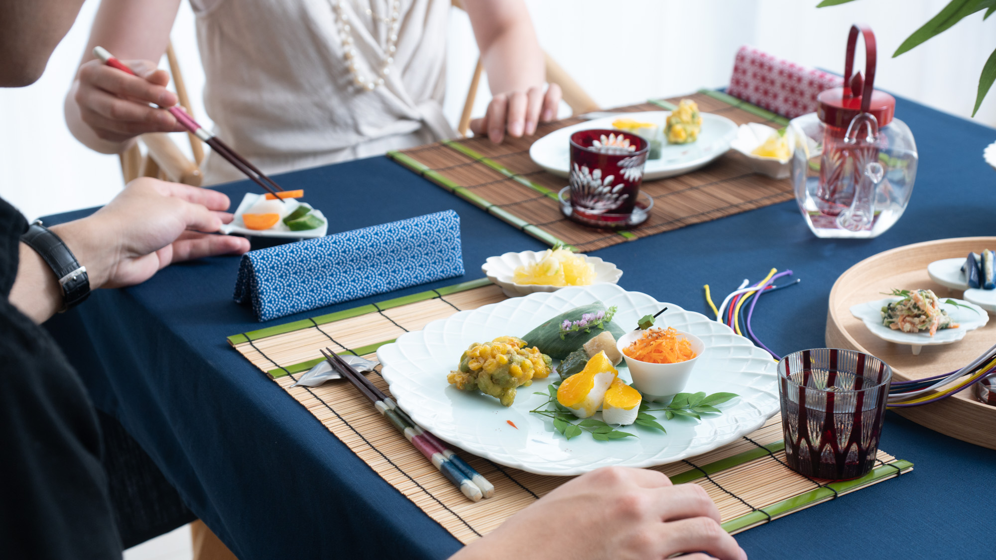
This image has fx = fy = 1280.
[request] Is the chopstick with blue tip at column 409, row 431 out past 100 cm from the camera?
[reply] No.
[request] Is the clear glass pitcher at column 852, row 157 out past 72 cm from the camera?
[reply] Yes.
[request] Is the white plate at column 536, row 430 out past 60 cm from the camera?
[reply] Yes.
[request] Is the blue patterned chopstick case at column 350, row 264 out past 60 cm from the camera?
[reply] Yes.
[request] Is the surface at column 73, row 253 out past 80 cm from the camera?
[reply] Yes.
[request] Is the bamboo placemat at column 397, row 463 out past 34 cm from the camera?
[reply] Yes.
